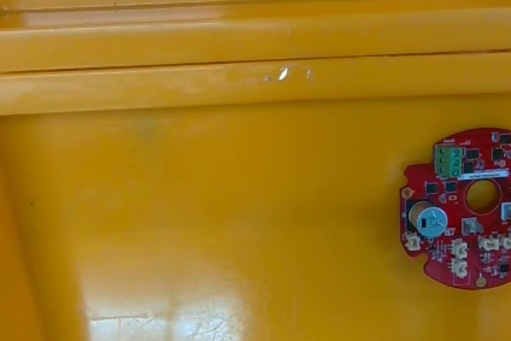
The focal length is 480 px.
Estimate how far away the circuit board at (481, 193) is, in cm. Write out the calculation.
Real span ≈ 9.0 cm
Edges: (478, 128), (486, 288)
Span in the image = √((486 − 478)² + (288 − 128)²) = 160 px
Depth = focal length × real span ÷ span in the image = 480 × 9.0 ÷ 160 = 27.0 cm
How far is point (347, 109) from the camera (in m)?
0.245
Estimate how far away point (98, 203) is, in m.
0.254
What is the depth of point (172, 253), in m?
0.267
